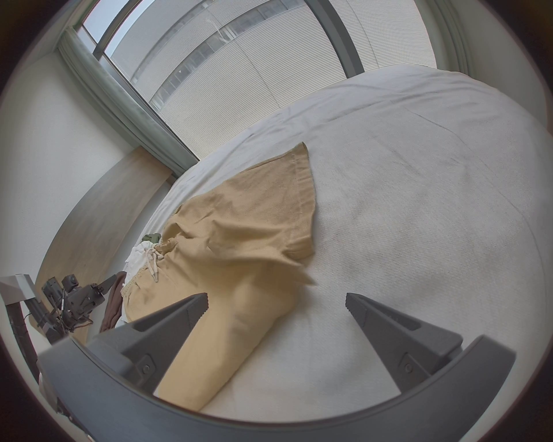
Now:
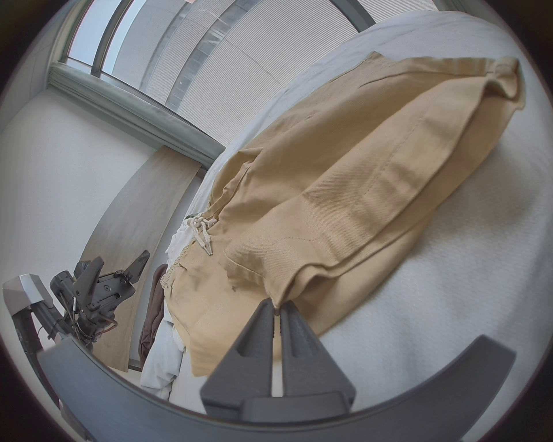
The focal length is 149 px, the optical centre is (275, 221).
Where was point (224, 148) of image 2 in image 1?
[196, 160]
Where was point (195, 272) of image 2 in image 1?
[145, 292]
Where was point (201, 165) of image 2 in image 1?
[172, 172]
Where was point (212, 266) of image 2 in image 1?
[157, 290]
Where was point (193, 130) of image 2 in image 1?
[170, 139]
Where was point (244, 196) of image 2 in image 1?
[174, 259]
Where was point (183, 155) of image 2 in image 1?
[156, 159]
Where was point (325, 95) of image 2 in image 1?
[246, 184]
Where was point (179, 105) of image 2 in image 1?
[163, 110]
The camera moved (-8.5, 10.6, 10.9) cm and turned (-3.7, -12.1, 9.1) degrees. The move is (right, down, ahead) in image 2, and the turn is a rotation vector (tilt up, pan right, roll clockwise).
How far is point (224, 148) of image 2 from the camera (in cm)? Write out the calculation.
In image 1: (196, 160)
Lens distortion: too large to triangulate
Estimated depth: about 110.5 cm
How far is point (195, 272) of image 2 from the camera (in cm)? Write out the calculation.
In image 1: (145, 292)
Lens distortion: too large to triangulate
Estimated depth: about 22.6 cm
